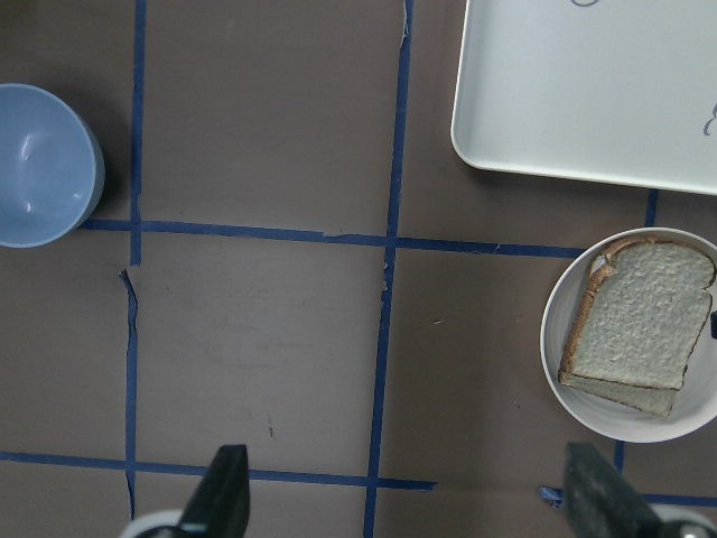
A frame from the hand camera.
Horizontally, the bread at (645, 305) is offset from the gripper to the right.
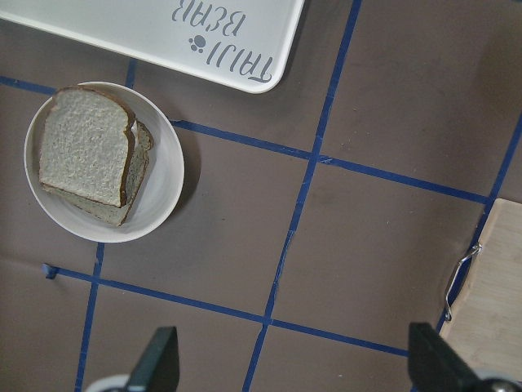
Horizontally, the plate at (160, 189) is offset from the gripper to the left.
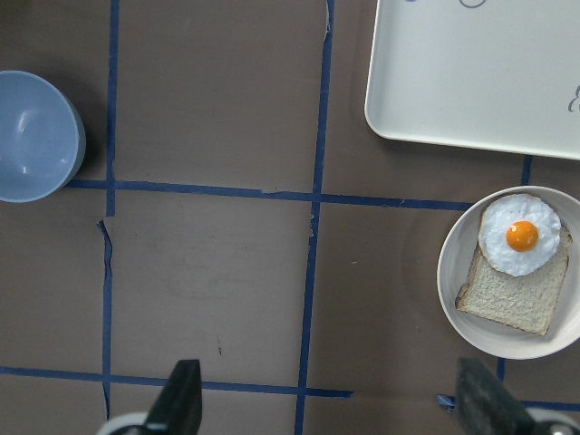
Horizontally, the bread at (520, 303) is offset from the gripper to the right.
